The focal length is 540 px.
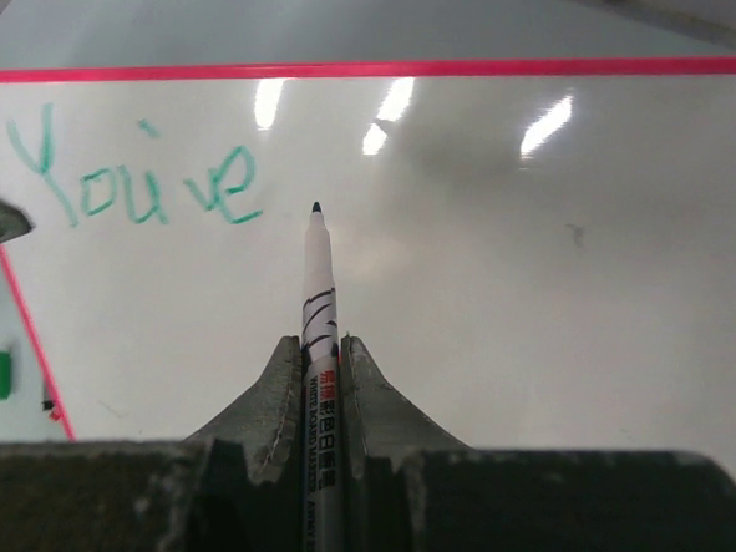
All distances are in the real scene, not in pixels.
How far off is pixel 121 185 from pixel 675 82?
25.0 centimetres

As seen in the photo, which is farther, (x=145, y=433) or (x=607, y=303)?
(x=145, y=433)

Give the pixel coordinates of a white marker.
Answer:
(319, 284)

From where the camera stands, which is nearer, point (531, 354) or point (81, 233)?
point (531, 354)

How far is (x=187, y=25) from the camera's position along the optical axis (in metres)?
0.537

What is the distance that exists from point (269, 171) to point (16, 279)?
0.616 feet

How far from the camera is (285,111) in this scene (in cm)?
23.7

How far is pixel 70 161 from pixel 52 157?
0.033 ft

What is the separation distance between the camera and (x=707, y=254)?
233mm

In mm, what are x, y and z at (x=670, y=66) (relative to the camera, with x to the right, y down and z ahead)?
(110, -76, 204)

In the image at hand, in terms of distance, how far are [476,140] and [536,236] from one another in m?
0.050

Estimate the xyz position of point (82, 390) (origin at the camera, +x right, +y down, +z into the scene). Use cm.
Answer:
(-19.9, 8.0, 35.5)

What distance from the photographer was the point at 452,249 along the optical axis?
0.248 metres

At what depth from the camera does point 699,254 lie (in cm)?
23.4

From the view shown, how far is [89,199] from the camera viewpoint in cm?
27.7

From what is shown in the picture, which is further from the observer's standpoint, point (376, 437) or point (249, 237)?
point (249, 237)

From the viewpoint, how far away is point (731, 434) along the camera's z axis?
0.250 m

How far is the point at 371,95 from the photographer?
22.9 cm
